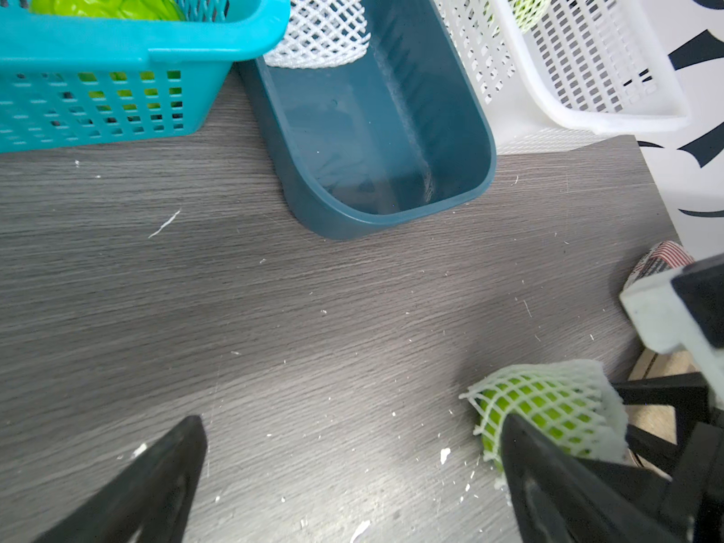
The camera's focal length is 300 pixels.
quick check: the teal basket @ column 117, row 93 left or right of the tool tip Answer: left
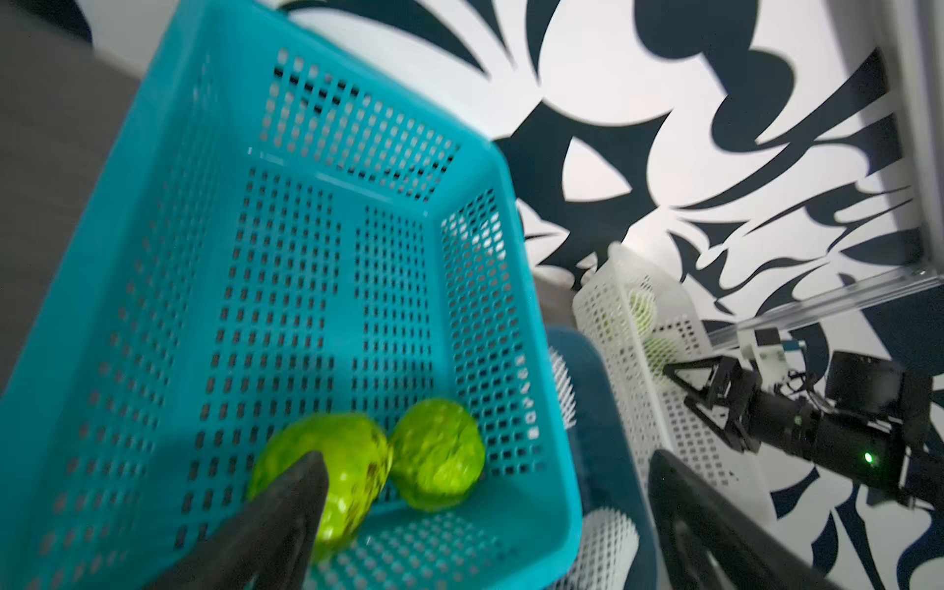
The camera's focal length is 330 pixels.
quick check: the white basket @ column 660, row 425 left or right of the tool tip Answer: right
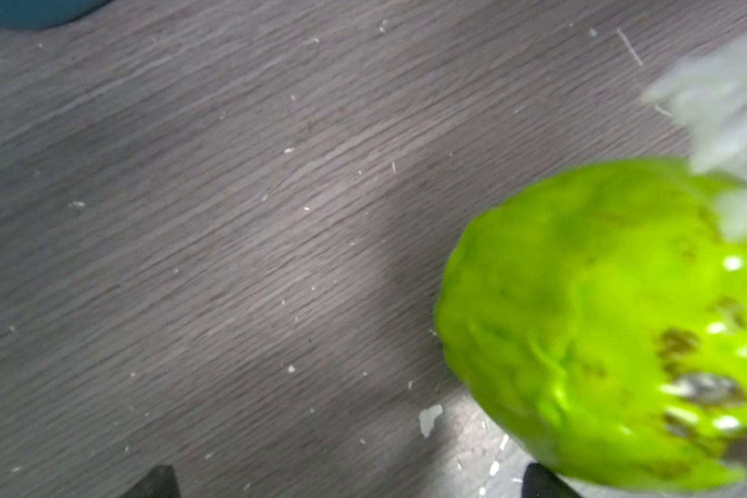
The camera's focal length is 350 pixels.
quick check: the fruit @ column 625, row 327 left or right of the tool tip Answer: right
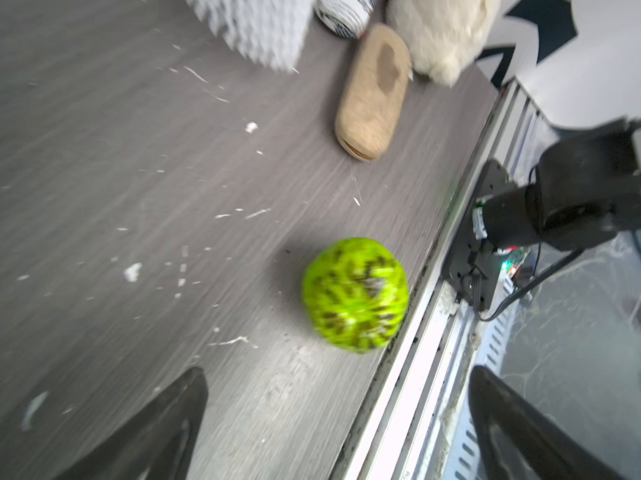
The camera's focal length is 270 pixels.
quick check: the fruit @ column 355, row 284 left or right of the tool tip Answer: right
